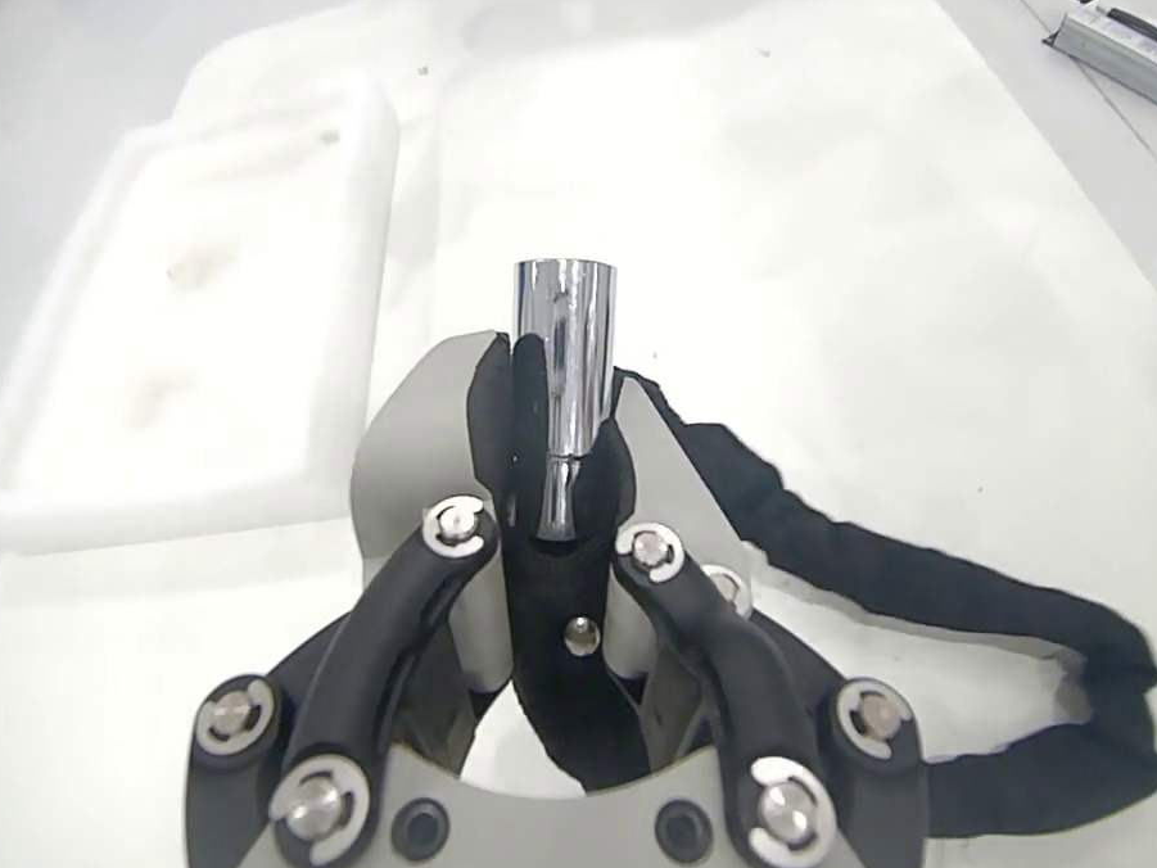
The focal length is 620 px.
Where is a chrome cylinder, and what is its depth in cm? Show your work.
Location: (565, 356)
Endpoints: (565, 258), (565, 538)
Size in pixels = 538 - 258 = 280 px
Actual size ≈ 4.9 cm
Depth = focal length * actual size / size in pixels = 620 * 4.9 / 280 = 10.8 cm
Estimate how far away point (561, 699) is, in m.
0.109
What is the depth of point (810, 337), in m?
0.291
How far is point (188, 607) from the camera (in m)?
0.284
